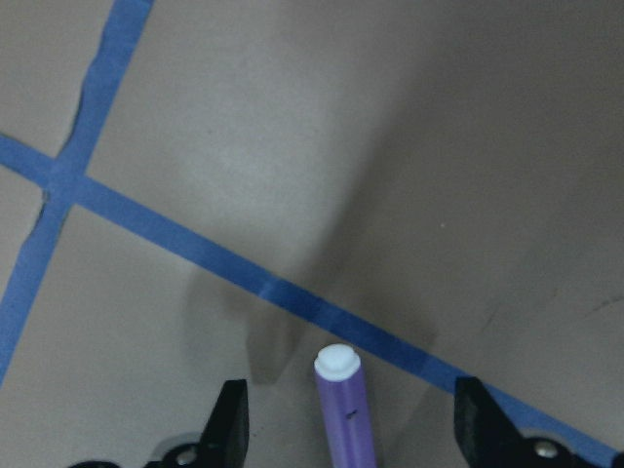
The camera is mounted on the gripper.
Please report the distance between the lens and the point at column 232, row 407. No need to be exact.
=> 13 cm
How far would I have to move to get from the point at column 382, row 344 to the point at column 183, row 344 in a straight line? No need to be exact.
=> 7 cm
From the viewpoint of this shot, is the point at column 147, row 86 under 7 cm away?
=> no
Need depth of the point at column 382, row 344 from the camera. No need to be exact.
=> 16 cm
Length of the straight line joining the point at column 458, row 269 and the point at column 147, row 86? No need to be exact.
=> 11 cm
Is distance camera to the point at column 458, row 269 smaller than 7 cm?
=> no
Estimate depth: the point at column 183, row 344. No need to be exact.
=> 16 cm
